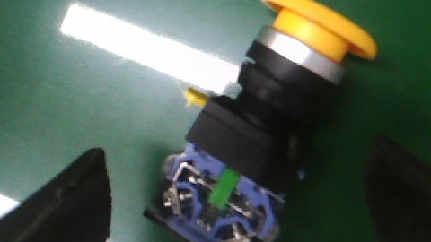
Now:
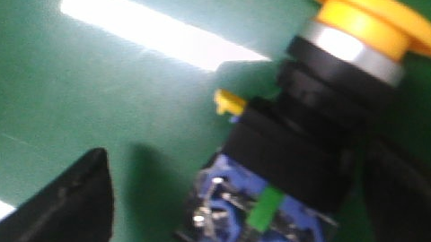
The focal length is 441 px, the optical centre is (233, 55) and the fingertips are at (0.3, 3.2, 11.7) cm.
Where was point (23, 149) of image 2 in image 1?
[17, 144]
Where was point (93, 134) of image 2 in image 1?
[80, 130]
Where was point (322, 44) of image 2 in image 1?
[276, 48]
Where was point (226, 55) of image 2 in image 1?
[197, 60]
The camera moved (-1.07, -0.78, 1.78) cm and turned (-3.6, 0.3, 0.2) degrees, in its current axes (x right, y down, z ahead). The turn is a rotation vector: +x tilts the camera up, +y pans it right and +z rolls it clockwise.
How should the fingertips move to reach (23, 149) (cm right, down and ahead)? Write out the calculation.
Same point in image 1: (17, 144)
Lens distortion: small
Without the rotation = (17, 144) rotated by (3.6, -0.3, -0.2) degrees = (17, 116)
Parallax in y = 116 - 149 = -33 px
Pixels from centre = 116 - 55 = 61 px
Depth = (focal length × move down - pixels from centre × move ahead) / parallax = (441 × (-0.78) - 61 × 1.78) / (-33) = (-343.98 - 108.58) / (-33) = -452.56 / (-33) = 13.7 cm
Right of the camera = (x - centre x) × depth / focal length = (23 - 233) × 13.7 / 441 = -6.5 cm
Down from the camera = (y - centre y) × depth / focal length = (149 - 55) × 13.7 / 441 = 2.9 cm
Offset = (right, down, depth) - fingertips = (-6.5, 2.9, 13.7) - (0.3, 3.2, 11.7) = (-6.8, -0.3, 2.0) cm
Between the fingers? no
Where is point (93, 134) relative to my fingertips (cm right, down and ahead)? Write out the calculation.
Same point in image 1: (80, 130)
Lens distortion: small
Without the rotation = (80, 130) rotated by (3.6, -0.3, -0.2) degrees = (79, 102)
Parallax in y = 102 - 134 = -32 px
Pixels from centre = 102 - 55 = 47 px
Depth = (focal length × move down - pixels from centre × move ahead) / parallax = (441 × (-0.78) - 47 × 1.78) / (-32) = (-343.98 - 83.66) / (-32) = -427.64 / (-32) = 13.4 cm
Right of the camera = (x - centre x) × depth / focal length = (93 - 233) × 13.4 / 441 = -4.3 cm
Down from the camera = (y - centre y) × depth / focal length = (134 - 55) × 13.4 / 441 = 2.4 cm
Offset = (right, down, depth) - fingertips = (-4.3, 2.4, 13.4) - (0.3, 3.2, 11.7) = (-4.6, -0.8, 1.7) cm
Between the fingers? no
